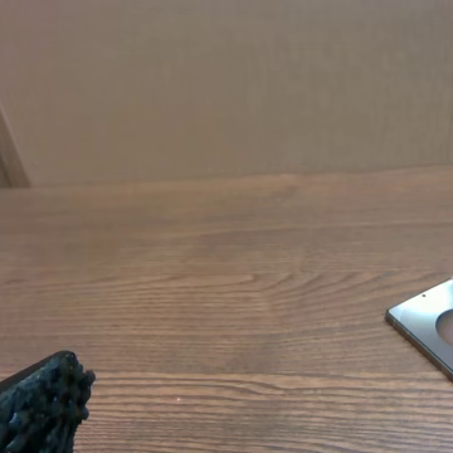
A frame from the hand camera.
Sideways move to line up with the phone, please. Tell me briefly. Roughly 12.9 centimeters to the right for the phone.
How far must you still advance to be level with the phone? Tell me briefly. 18.3 centimeters or so.
